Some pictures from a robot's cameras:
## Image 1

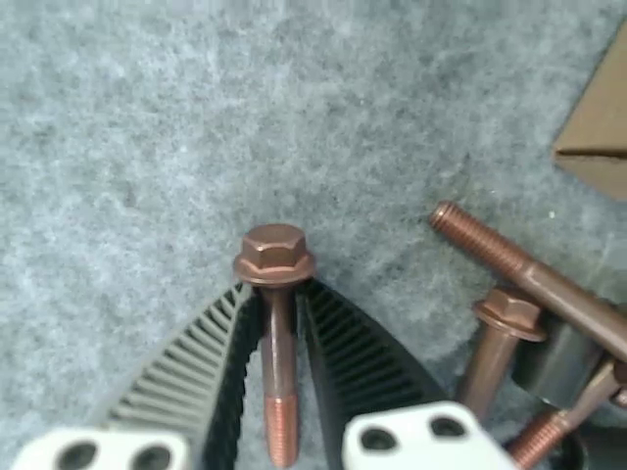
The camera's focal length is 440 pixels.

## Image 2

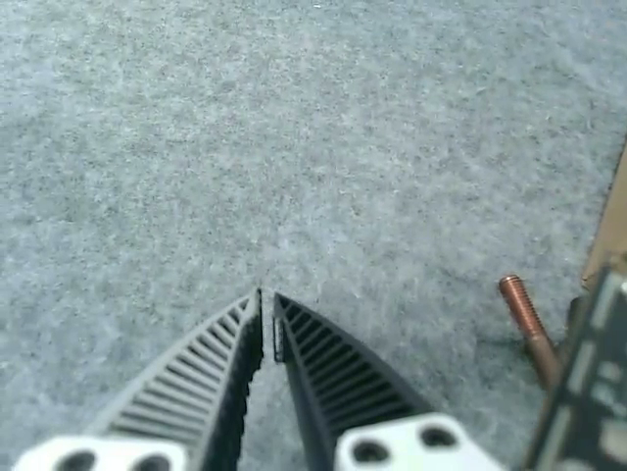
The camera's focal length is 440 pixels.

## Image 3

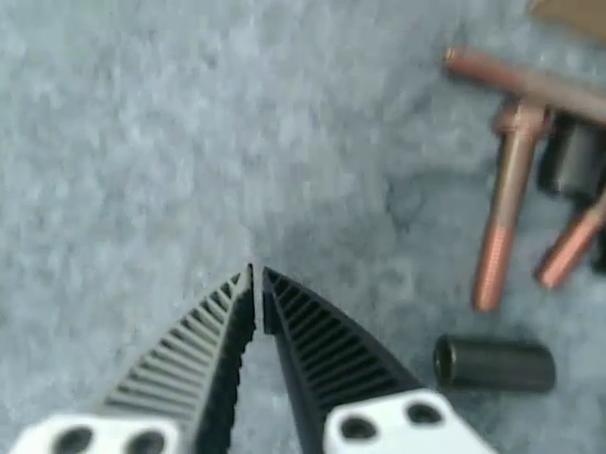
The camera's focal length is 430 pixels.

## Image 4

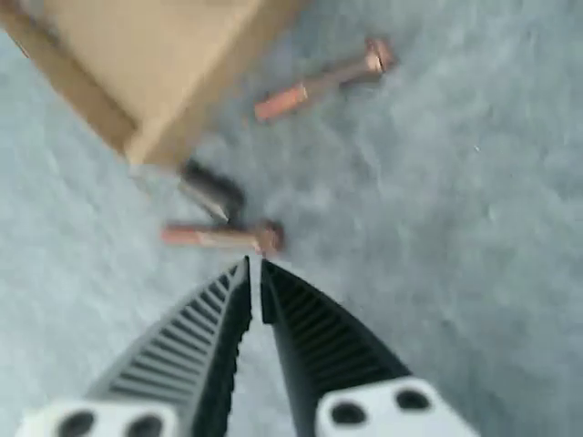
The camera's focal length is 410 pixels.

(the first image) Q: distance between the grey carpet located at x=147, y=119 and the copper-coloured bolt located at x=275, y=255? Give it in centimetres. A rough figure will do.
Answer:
5 centimetres
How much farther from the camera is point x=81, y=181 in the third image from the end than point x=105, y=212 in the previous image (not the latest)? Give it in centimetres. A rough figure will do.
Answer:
6 centimetres
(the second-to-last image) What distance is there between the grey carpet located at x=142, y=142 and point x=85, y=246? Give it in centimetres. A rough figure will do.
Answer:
4 centimetres
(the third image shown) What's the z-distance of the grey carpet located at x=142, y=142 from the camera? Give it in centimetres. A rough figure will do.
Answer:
14 centimetres
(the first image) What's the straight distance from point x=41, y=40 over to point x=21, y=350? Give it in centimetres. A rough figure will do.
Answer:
9 centimetres
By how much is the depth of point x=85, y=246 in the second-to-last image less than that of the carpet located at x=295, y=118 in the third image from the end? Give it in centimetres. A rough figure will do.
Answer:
8 centimetres
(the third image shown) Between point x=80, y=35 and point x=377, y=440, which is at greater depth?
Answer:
point x=80, y=35
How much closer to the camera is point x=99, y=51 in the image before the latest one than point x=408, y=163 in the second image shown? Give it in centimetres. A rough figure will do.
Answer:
8 centimetres
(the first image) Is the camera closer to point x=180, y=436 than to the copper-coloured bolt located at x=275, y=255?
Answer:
yes
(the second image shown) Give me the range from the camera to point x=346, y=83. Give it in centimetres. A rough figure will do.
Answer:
23 centimetres
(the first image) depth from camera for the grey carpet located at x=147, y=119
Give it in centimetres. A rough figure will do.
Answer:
12 centimetres
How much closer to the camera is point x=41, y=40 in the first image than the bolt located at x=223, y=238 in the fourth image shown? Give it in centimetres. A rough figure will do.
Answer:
9 centimetres
